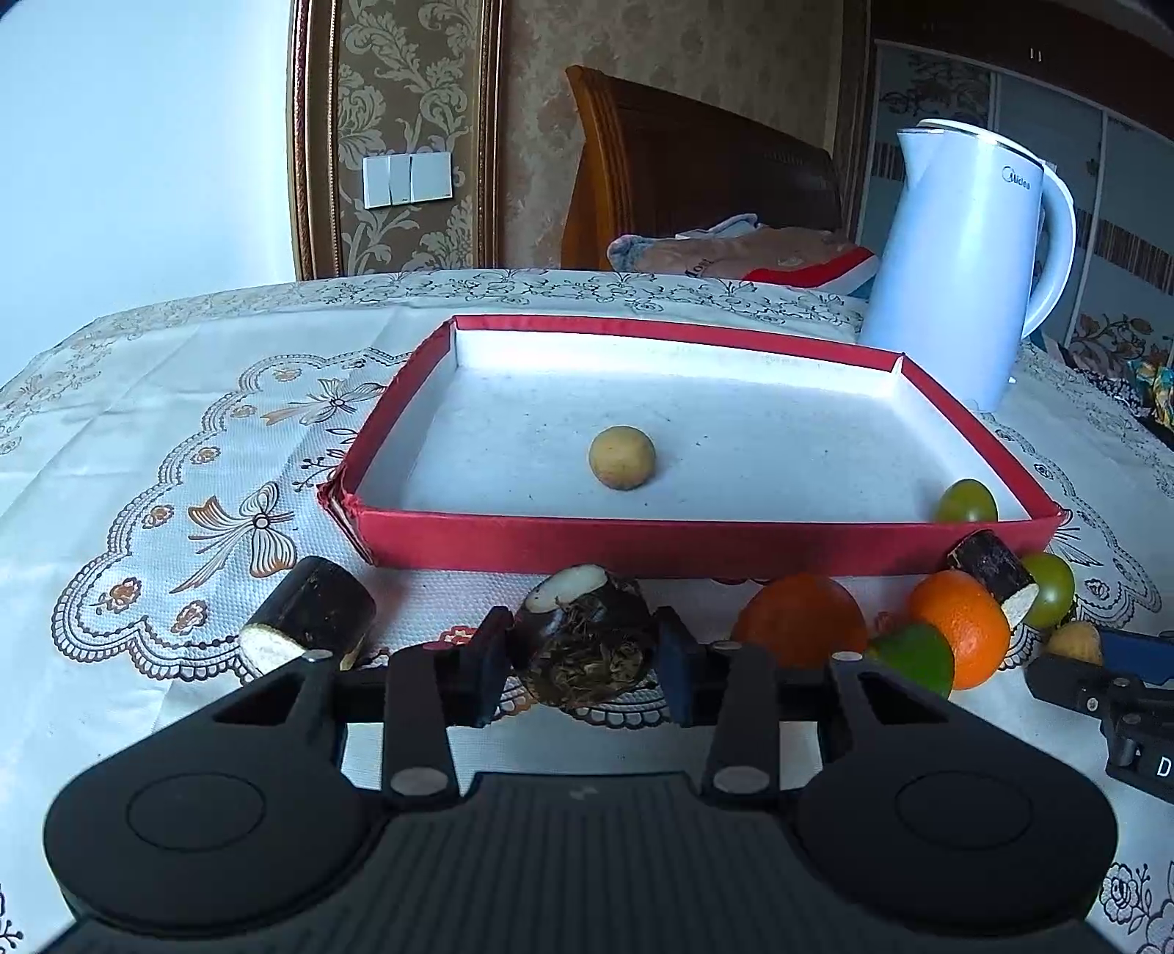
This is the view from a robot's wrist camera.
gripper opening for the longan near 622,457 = 2.9 cm
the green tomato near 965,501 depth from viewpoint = 20.5 cm
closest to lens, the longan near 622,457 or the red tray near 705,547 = the red tray
